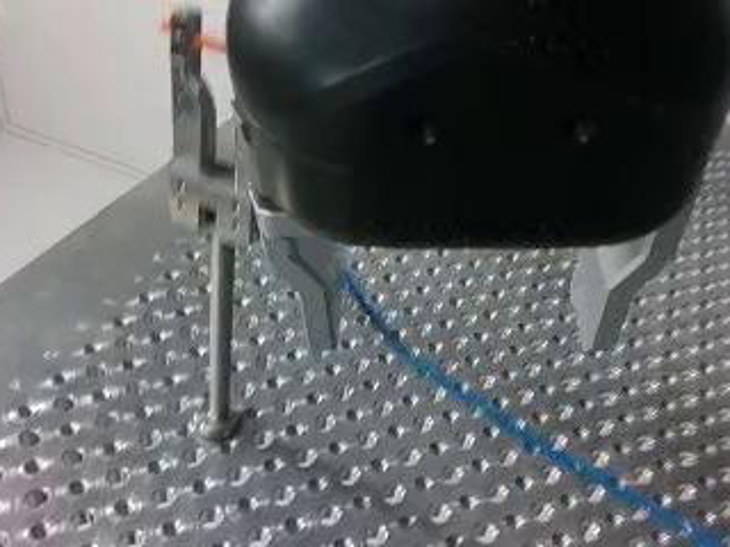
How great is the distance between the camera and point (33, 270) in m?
0.353

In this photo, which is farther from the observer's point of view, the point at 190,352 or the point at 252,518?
the point at 190,352

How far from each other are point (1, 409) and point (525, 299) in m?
0.263

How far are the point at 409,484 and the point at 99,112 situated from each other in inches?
57.72

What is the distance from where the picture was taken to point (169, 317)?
0.342 meters

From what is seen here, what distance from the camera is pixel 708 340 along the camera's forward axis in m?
0.389

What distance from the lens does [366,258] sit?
40.1 centimetres

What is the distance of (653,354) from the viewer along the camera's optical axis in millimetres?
372

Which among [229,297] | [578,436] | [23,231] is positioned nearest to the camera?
[229,297]

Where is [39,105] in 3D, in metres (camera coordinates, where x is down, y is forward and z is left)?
(-0.374, 1.609, 0.724)

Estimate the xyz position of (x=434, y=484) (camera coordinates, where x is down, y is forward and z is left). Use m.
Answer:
(0.089, 0.289, -0.029)

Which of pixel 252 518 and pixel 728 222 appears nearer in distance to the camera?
pixel 252 518

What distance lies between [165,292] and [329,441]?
11.9cm

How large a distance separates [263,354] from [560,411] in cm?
14.7

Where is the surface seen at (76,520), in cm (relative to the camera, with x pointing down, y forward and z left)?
(9.0, 25.8, 10.5)

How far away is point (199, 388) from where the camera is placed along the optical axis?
0.310m

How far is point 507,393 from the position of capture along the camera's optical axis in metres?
0.334

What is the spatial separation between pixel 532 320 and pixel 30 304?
25.3cm

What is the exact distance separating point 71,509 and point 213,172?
0.139 metres

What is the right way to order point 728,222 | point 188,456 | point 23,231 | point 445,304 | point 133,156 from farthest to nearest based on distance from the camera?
point 133,156
point 23,231
point 728,222
point 445,304
point 188,456

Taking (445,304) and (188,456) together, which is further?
(445,304)

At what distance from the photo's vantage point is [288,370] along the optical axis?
32.6cm

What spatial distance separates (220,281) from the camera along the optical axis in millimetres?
245
